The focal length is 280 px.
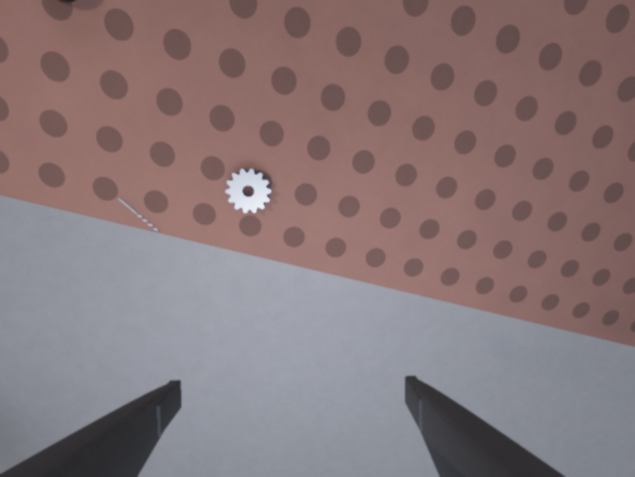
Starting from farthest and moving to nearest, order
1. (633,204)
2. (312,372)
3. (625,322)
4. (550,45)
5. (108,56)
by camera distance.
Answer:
(312,372)
(625,322)
(633,204)
(550,45)
(108,56)

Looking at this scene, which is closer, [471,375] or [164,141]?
[164,141]

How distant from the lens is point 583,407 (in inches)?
69.30

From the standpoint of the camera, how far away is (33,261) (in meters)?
1.234

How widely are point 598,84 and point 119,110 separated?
548mm

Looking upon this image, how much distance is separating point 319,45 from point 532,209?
336 mm

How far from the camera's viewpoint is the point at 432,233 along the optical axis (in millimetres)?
377

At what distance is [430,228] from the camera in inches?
14.73

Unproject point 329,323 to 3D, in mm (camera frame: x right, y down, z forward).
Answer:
(63, 429, 1440)

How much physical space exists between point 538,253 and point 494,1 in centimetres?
31.4

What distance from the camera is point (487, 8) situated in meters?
0.304

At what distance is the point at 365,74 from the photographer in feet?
1.030

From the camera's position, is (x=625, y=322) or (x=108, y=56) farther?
(x=625, y=322)

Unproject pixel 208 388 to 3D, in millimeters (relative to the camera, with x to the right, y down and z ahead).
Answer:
(-574, 789, 1502)

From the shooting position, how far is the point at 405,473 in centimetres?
181.5

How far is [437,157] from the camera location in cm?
34.7

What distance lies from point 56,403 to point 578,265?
2.170m
